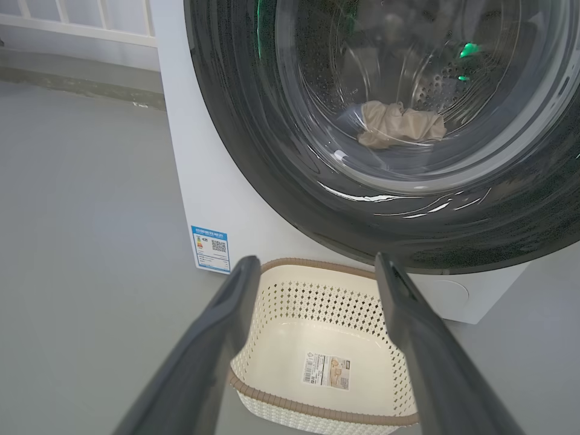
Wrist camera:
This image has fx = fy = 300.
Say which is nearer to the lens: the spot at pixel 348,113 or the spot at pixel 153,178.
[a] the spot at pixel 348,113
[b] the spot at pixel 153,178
a
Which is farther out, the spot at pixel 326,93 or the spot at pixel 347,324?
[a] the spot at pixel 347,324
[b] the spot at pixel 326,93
a
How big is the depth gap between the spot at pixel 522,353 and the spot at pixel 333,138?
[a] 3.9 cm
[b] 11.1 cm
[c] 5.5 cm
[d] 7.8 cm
b
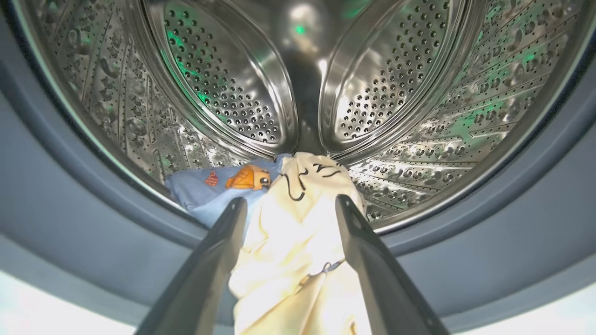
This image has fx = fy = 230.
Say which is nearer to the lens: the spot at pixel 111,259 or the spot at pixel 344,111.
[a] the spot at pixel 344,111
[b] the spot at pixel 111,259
b
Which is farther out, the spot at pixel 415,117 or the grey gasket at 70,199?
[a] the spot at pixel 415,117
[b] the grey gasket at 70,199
a
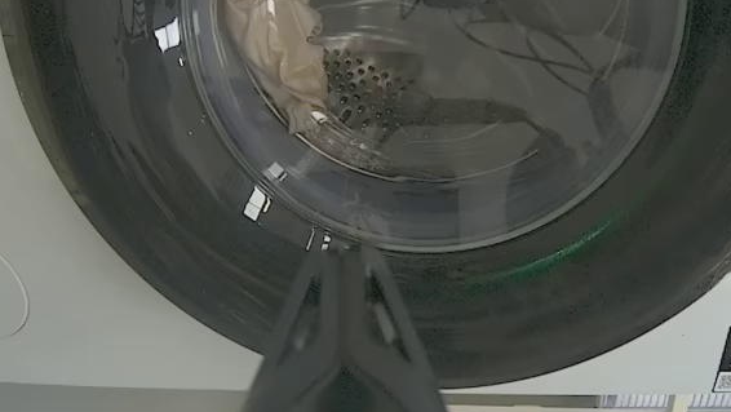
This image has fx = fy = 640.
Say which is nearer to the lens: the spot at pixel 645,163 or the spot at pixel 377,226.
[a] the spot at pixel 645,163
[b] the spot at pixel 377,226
a
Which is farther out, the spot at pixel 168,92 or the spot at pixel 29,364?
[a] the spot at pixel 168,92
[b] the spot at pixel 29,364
b
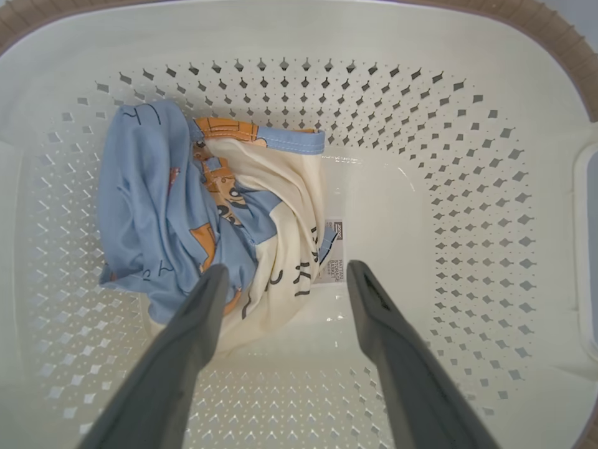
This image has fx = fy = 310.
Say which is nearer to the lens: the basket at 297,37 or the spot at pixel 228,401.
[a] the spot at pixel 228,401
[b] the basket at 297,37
b
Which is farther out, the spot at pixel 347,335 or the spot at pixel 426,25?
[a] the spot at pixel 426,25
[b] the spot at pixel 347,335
b
